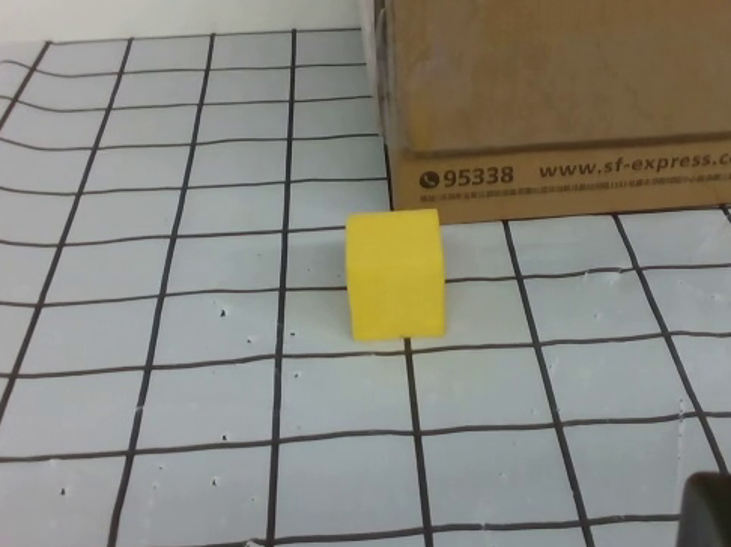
Operator: Find a yellow cube and give the pixel.
Robot: column 396, row 274
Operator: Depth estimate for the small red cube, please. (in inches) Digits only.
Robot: small red cube not found
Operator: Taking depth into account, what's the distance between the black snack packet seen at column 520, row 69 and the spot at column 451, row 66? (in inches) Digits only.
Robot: not in this picture
Operator: How much farther from the viewer is the spot at column 94, row 163 than the spot at column 581, row 388? (in inches) Digits only.
Robot: 5.3
Operator: What's the camera depth reading for the spot at column 33, row 414? (in inches) Digits only.
Robot: 12.9
